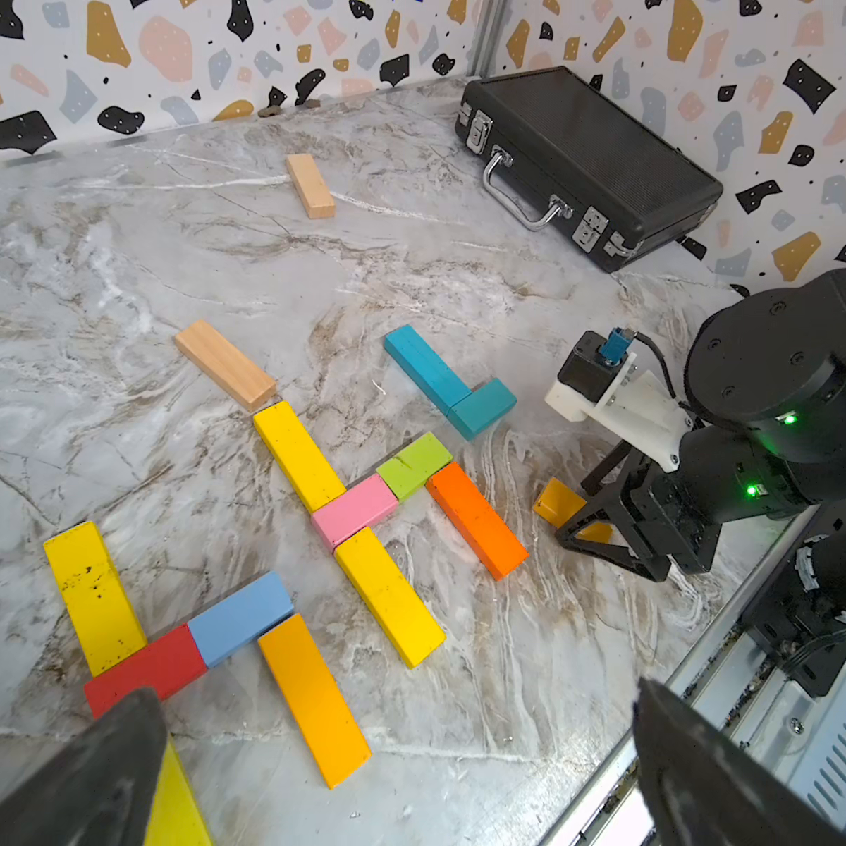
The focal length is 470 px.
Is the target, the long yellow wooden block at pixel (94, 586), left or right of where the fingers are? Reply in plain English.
To bring the tool in line with the long yellow wooden block at pixel (94, 586), nudge it left.
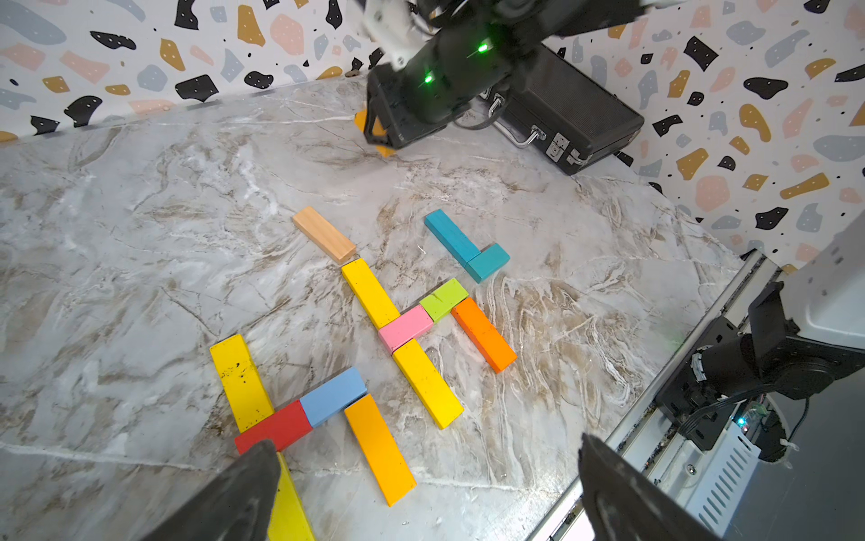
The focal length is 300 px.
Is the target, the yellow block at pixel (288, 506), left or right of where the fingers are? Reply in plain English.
To bring the tool in line with the yellow block at pixel (288, 506), nudge it left.
